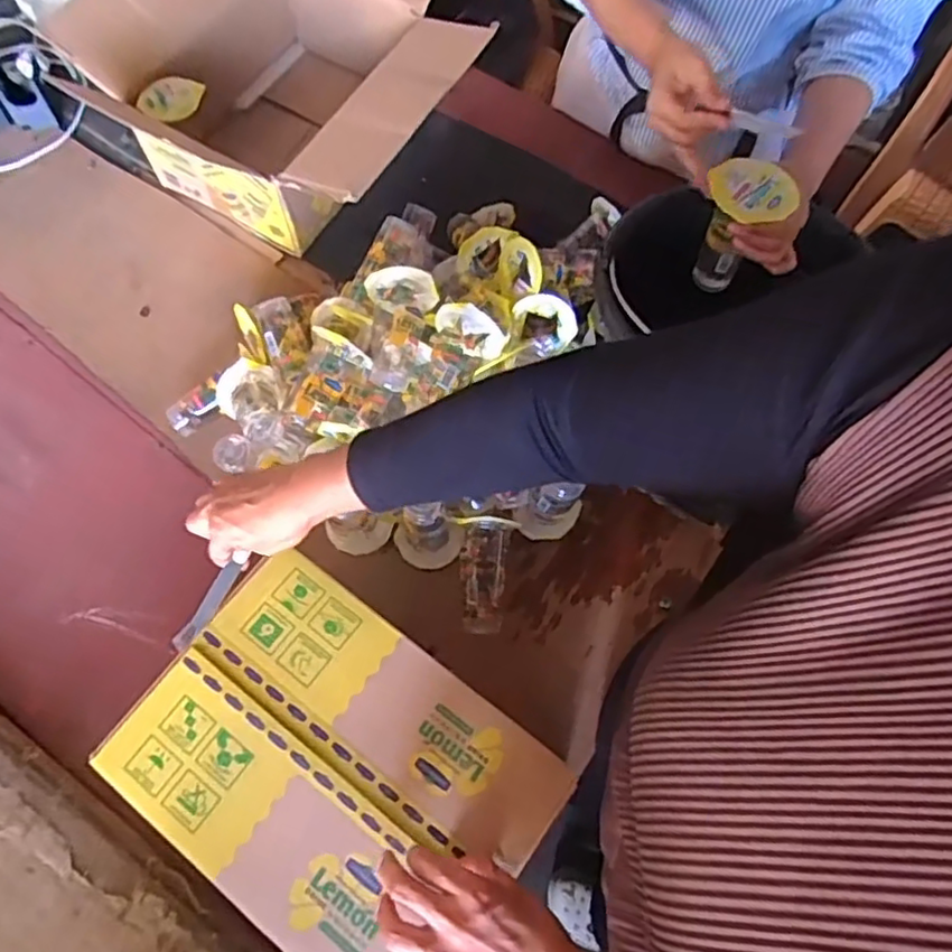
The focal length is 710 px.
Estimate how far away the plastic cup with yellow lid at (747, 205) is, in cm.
70.4
